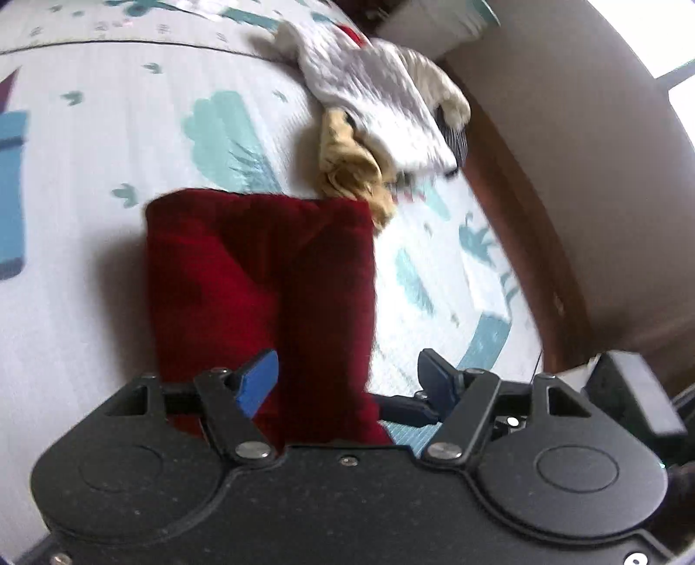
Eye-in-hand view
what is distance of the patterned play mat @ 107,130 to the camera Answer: approximately 21.4 centimeters
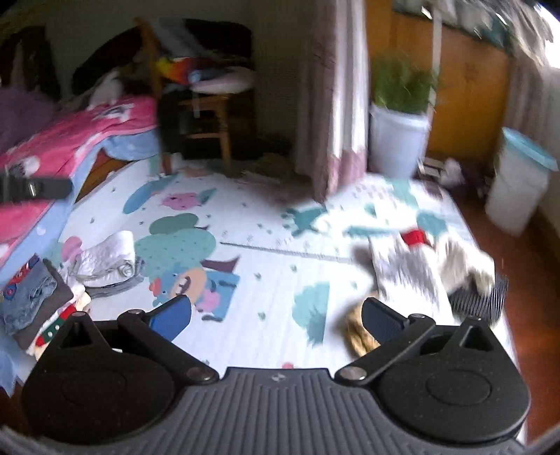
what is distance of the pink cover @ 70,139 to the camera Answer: approximately 66.6 centimeters
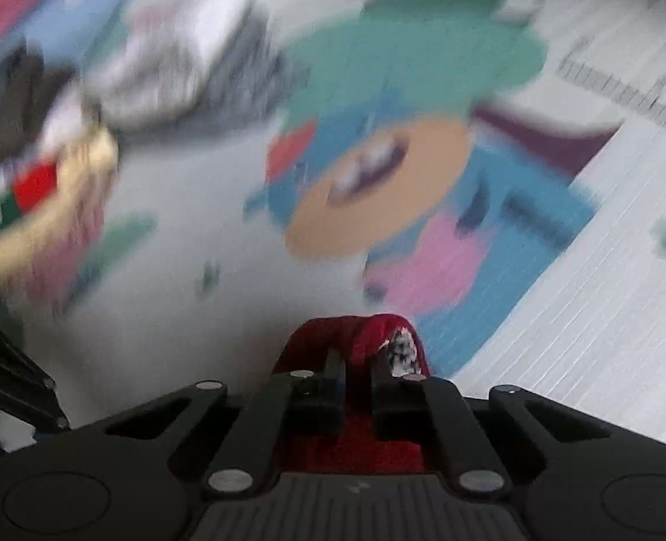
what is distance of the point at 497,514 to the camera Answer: approximately 4.8 centimeters
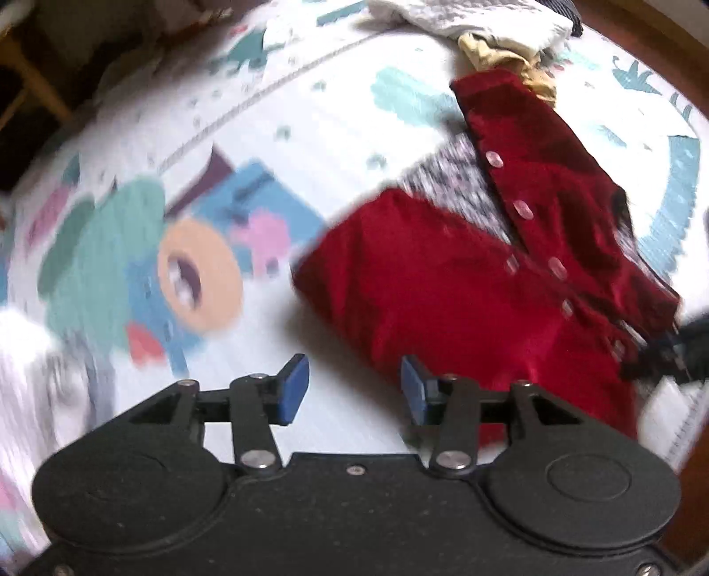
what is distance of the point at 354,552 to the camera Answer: approximately 3.8 centimeters
